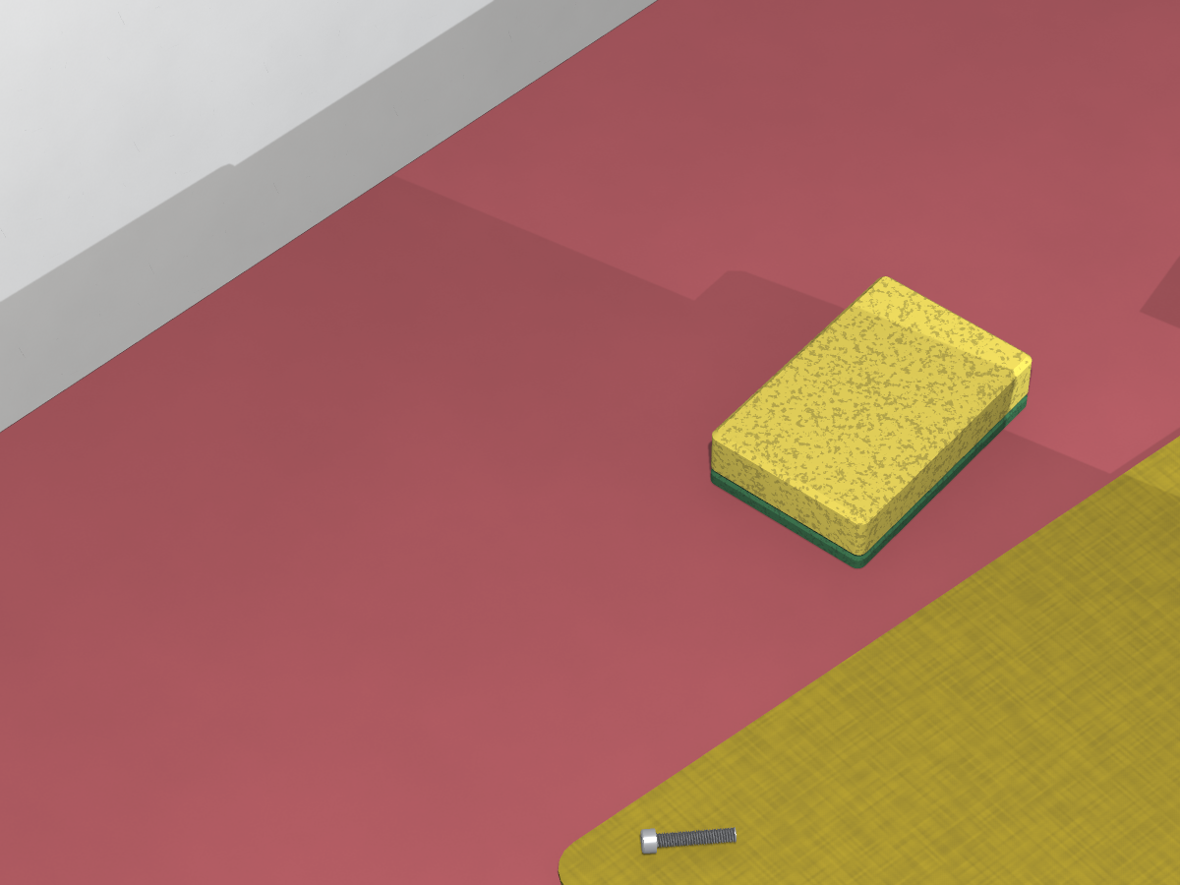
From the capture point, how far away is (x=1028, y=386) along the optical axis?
1331 millimetres

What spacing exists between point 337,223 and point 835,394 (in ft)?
0.692

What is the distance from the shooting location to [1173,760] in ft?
4.040

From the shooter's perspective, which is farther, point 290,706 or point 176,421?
point 176,421

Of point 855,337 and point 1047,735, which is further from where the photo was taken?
point 855,337

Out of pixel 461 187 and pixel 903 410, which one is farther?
pixel 461 187

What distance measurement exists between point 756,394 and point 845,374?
33mm

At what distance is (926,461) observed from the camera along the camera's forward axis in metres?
1.290

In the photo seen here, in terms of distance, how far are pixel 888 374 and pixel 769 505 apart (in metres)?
0.064

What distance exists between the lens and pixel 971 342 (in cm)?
132.6

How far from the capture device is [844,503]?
127.5 centimetres

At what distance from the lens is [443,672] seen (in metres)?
1.259

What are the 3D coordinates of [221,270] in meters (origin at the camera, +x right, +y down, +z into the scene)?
(-0.145, -0.068, 1.493)

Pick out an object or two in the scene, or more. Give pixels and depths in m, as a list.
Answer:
- sponge (870, 421): 1.300 m

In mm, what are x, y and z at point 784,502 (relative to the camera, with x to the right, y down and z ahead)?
(66, 21, 1292)

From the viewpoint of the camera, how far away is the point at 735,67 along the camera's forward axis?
1460 mm

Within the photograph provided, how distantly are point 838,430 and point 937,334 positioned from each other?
58 millimetres

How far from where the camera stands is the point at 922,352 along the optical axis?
52.07 inches
